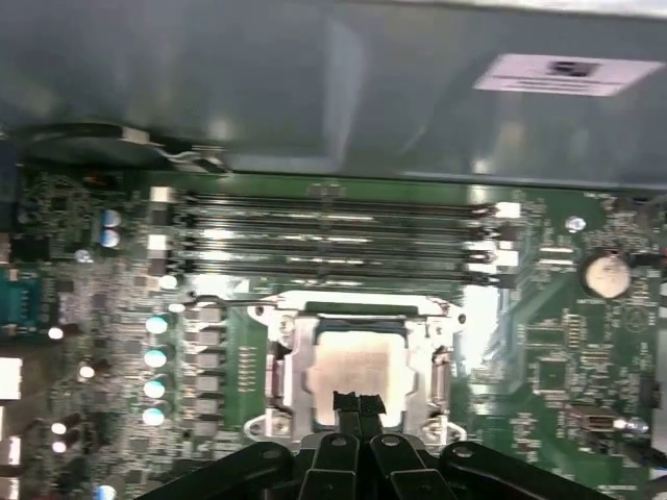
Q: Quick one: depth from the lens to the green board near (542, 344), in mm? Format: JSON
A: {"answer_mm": 197}
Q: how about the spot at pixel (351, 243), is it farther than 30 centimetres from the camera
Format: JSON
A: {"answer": false}
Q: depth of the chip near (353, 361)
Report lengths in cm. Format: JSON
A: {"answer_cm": 18.7}
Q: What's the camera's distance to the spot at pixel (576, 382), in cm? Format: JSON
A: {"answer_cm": 19.8}
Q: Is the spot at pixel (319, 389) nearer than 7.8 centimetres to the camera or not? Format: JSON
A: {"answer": false}
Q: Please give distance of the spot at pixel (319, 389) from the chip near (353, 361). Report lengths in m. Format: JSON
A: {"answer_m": 0.020}
